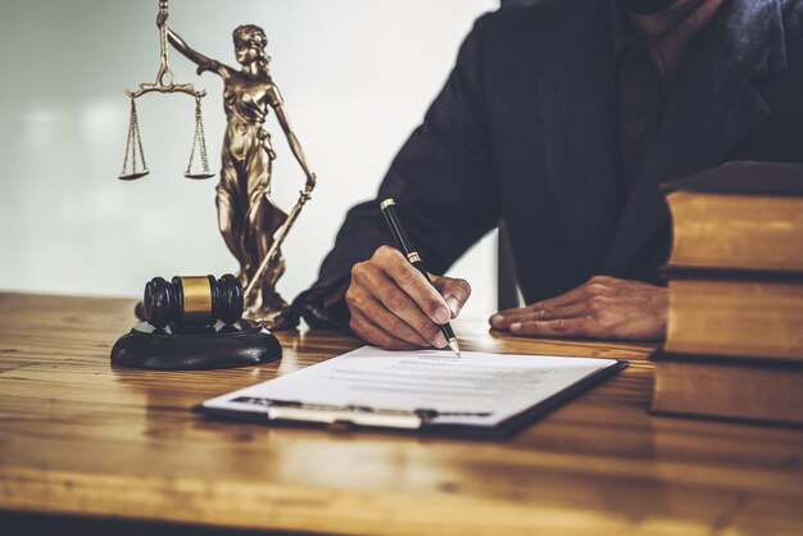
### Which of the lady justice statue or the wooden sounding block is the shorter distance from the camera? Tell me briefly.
The wooden sounding block, I think.

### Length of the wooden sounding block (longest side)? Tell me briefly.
It comes to about 133 mm.

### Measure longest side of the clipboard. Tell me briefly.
Looks like 298 mm.

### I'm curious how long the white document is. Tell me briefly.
I'd put the white document at 315 mm.

